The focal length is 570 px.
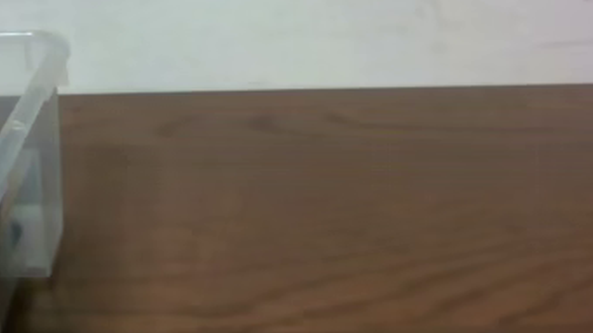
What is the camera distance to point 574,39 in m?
0.673

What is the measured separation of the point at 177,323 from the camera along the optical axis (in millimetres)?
323

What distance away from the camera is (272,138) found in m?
0.533

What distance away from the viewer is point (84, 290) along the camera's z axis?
33.6 cm

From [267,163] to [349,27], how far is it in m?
0.203

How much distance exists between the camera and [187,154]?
19.43 inches

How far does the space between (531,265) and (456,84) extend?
12.19 inches

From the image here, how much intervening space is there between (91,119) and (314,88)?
247mm

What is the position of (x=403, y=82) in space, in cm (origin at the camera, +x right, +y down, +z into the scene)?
(11.4, -9.2, 65.9)

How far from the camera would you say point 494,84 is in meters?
0.683

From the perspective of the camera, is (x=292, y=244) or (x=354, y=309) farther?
(x=292, y=244)

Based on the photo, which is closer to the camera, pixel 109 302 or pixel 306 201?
pixel 109 302

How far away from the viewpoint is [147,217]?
1.339ft

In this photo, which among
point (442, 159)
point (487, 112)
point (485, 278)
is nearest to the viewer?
point (485, 278)

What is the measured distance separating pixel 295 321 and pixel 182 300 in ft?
0.226

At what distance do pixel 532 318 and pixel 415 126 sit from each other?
25.0 centimetres

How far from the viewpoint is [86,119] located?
1.767 ft

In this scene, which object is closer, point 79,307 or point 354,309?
point 79,307

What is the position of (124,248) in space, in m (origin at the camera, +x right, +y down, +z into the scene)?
(-0.118, 0.057, 0.376)

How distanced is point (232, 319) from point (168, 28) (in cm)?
34.9

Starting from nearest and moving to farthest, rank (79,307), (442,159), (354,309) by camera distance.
(79,307), (354,309), (442,159)

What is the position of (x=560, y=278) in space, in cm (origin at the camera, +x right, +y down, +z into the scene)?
(16.5, 7.2, 39.9)

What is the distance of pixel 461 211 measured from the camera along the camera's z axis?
45.6 centimetres
